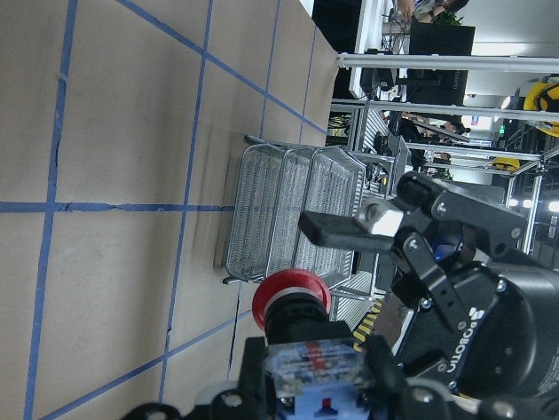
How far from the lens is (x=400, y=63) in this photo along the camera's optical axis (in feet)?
3.912

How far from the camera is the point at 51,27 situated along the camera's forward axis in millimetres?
393

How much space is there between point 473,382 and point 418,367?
3.4 cm

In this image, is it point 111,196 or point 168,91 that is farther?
point 168,91

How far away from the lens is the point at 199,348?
0.756m

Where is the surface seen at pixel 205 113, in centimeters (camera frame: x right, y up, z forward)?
(-11.7, 15.3, 65.4)

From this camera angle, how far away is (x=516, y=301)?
19.9cm

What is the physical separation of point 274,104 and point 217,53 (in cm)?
24.7

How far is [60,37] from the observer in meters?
0.403

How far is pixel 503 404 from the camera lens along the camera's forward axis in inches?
3.93

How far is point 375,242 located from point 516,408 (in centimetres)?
8.2

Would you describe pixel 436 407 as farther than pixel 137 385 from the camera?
No

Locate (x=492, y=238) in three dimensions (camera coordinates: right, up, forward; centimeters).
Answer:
(9.6, -1.3, 18.5)

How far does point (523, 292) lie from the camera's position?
0.653 feet

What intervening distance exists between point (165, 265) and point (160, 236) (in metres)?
0.051

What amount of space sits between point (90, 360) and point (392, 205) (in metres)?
0.473

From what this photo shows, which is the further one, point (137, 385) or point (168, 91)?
point (137, 385)

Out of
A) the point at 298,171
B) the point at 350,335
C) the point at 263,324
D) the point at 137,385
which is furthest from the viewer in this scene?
the point at 298,171

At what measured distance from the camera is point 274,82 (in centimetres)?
87.2

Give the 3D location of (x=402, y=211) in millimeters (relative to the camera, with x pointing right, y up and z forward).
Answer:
(52, -1, 174)

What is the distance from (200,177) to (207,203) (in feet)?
0.178

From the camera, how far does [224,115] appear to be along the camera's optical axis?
710 millimetres

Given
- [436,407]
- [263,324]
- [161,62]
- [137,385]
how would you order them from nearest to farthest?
[436,407]
[263,324]
[161,62]
[137,385]
